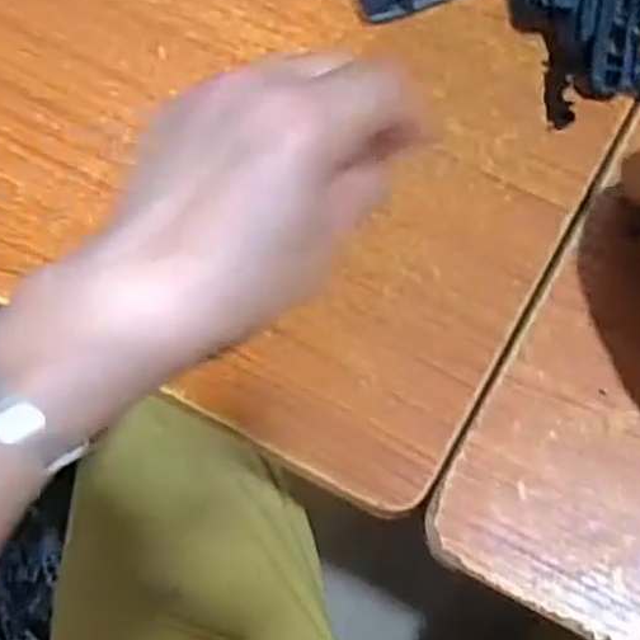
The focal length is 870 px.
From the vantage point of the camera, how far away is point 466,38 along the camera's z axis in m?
0.428

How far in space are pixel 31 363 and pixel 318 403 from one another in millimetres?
137

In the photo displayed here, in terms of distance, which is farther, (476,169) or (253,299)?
(476,169)

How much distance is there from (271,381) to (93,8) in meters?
0.210

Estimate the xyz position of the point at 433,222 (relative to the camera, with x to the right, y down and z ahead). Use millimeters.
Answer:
(52, -43, 397)

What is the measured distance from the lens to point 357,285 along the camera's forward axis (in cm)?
38.8

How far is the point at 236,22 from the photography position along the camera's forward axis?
44.2 cm

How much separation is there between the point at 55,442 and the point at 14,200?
180mm

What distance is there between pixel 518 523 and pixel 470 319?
9.1 centimetres

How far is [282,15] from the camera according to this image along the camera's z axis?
44.0 centimetres

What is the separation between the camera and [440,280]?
38.7cm

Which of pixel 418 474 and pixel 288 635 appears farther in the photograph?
pixel 288 635

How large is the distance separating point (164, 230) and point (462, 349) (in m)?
0.152

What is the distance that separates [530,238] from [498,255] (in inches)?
0.65

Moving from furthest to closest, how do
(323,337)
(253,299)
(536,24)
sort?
(536,24) > (323,337) > (253,299)

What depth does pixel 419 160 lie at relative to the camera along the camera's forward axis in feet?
1.336

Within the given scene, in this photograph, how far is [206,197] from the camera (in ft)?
0.923

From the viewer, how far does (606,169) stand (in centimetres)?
39.8

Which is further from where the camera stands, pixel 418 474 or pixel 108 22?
pixel 108 22

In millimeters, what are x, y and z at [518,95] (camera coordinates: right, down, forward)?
(94, -105, 415)

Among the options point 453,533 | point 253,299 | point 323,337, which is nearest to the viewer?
point 253,299

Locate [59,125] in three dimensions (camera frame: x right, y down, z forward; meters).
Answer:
(-0.122, -0.091, 0.432)

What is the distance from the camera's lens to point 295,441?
0.370m
